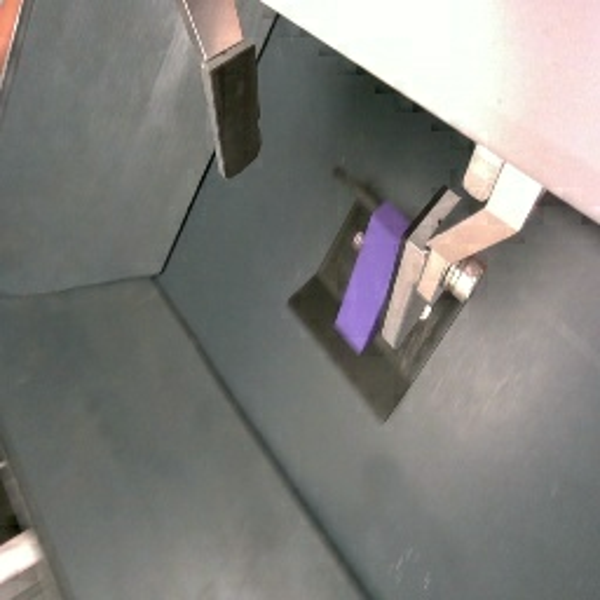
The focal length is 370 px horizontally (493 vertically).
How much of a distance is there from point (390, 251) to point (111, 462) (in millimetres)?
326

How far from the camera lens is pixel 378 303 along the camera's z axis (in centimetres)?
29.0

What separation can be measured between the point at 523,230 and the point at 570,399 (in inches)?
4.06

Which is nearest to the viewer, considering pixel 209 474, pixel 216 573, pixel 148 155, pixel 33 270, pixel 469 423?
pixel 469 423

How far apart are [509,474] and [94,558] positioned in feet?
1.237

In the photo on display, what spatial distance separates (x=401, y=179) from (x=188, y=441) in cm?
29.7

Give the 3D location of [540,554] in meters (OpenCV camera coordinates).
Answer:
(0.195, 0.151, 0.286)

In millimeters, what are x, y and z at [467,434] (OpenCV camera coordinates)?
(148, 86, 309)

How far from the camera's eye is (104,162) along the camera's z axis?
0.417 metres

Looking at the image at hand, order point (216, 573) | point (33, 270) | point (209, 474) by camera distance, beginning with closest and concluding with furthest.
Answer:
point (216, 573), point (209, 474), point (33, 270)

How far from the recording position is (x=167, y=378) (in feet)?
1.391

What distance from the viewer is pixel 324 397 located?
371mm

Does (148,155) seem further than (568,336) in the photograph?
Yes

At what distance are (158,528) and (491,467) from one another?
0.310m

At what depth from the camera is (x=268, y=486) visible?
14.95 inches

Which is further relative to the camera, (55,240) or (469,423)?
(55,240)

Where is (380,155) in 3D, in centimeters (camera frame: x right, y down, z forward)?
(8.2, -10.1, 34.2)

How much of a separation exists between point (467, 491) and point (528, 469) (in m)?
0.049

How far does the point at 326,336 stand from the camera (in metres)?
0.335

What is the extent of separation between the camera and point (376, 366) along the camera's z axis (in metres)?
0.327

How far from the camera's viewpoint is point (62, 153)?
1.345 feet

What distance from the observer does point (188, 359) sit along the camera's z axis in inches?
17.13
